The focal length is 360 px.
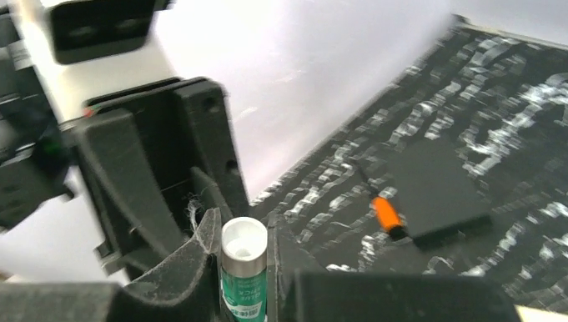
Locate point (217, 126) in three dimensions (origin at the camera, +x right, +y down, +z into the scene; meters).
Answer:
(-0.033, -0.017, 0.178)

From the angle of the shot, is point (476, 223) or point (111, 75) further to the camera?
point (476, 223)

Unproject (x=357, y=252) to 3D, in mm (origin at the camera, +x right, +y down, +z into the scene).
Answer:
(110, 138, 545)

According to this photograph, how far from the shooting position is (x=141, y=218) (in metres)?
0.153

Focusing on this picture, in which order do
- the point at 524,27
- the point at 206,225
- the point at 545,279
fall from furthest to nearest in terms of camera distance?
the point at 524,27
the point at 545,279
the point at 206,225

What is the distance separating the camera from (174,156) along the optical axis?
183mm

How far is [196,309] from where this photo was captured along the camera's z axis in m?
0.060

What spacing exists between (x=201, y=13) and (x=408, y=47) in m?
0.440

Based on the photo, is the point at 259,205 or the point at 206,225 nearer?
the point at 206,225

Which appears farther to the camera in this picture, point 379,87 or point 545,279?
point 379,87

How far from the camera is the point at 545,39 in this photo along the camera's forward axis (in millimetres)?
613

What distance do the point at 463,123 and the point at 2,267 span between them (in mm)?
860

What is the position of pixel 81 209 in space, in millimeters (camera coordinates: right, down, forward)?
(-382, 92, 658)

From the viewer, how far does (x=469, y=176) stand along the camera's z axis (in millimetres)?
499

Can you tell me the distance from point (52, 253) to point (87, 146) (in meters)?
0.674

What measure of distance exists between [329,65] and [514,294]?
0.497 meters

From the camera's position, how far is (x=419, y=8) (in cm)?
75.4

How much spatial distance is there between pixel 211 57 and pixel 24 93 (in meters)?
0.440

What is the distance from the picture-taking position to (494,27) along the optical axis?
694 millimetres

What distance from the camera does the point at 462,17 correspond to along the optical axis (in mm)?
768

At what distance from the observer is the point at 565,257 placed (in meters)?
0.405

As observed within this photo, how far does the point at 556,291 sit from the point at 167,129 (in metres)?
0.437

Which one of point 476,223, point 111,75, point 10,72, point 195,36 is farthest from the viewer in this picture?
point 195,36
